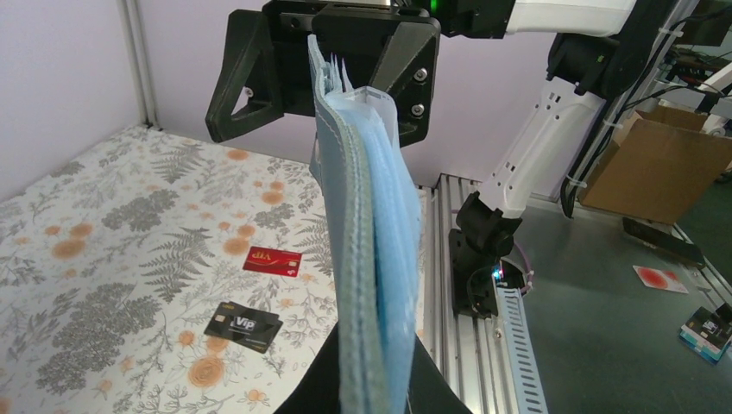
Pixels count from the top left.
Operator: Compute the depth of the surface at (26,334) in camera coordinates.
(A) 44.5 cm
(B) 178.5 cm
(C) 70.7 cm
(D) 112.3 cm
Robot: (A)
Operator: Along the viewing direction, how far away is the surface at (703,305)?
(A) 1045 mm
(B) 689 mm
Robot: (B)
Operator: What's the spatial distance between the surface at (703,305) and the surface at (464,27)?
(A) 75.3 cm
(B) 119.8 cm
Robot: (A)
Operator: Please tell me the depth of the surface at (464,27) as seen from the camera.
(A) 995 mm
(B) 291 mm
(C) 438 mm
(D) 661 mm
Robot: (B)
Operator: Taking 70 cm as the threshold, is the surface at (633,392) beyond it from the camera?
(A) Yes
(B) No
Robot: (B)
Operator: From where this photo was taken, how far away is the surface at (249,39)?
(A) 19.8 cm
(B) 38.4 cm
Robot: (A)
